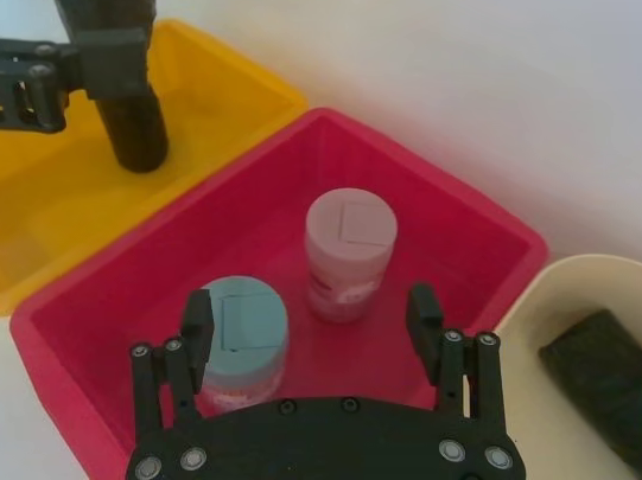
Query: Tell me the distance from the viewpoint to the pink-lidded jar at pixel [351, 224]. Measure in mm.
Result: 257
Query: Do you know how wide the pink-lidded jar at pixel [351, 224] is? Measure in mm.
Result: 45
